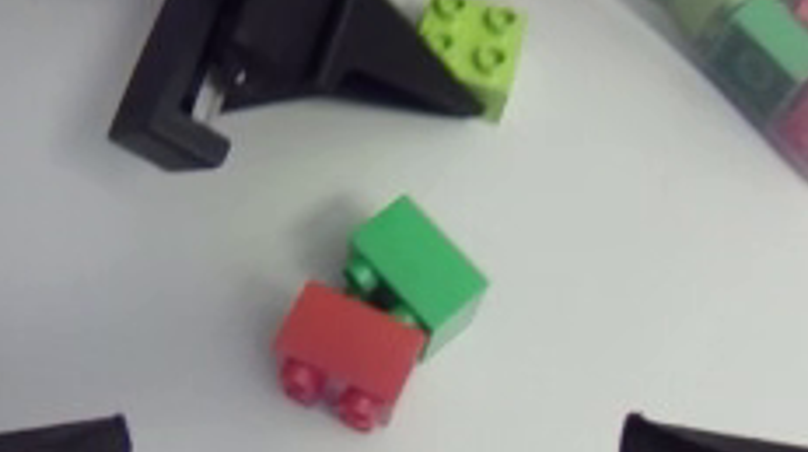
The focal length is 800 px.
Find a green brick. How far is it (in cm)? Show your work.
Location: (417, 271)
Edge pixels: (359, 225), (463, 329)
Size in pixels = √((463 - 359)² + (329 - 225)²) = 147 px
Real size ≈ 3.6 cm
Depth = focal length × real size / size in pixels = 800 × 3.6 / 147 = 19.6 cm
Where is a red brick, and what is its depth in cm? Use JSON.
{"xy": [344, 355], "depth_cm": 18.3}
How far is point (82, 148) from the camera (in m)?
0.236
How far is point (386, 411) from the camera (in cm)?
18.6
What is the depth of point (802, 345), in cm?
22.2
